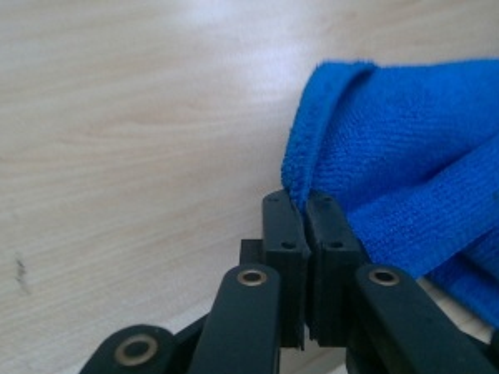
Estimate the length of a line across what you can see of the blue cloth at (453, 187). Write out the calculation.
True size ≈ 8.7 cm
Edge pixels: (442, 64), (465, 303)
Size in pixels = sqrt((465 - 442)^2 + (303 - 64)^2) = 240 px
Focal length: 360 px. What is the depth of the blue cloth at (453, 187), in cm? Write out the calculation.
Distance = focal length * true size / size in pixels = 360 * 8.7 / 240 = 13.0 cm
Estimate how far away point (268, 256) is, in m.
0.08
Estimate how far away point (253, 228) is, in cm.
15.6
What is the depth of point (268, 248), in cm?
8.0
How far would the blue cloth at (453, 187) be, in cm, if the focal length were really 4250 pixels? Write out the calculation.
Distance = focal length * true size / size in pixels = 4250 * 8.7 / 240 = 154.1 cm
